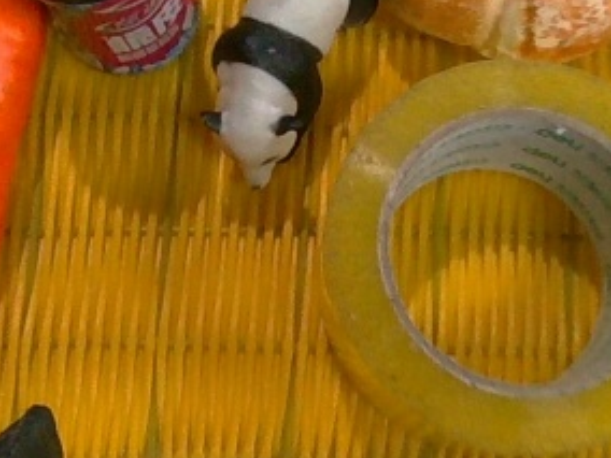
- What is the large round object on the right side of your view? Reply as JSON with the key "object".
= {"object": "roll of tape"}
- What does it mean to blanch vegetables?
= Boil briefly, then cool in ice water
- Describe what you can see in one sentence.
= A toy panda, a large roll of clear yellowish tape, part of a small red-labelled container and part of a peeled citrus fruit sit on a yellow ribbed mat, with an orange-red object at the left edge and a dark tip in the bottom-left corner.
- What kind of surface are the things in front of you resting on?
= A yellow, ribbed woven surface
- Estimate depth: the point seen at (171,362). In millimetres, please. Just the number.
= 264
